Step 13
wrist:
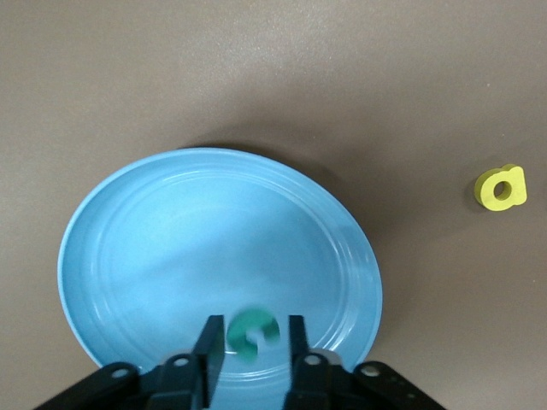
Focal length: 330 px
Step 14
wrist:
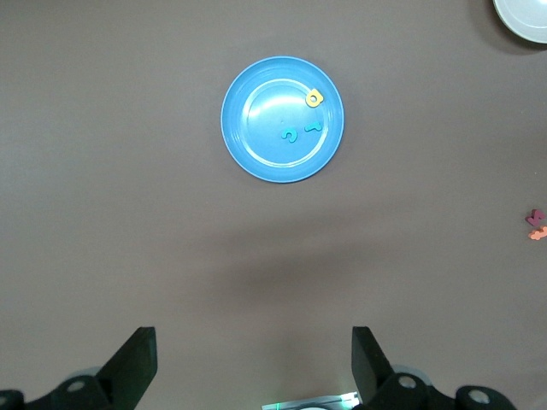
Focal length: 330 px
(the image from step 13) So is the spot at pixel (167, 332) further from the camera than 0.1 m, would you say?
yes
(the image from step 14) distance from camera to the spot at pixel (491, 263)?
about 0.594 m
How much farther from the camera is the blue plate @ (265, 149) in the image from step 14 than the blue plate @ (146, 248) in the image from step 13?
0.347 m
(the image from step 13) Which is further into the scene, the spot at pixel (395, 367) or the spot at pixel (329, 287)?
the spot at pixel (395, 367)
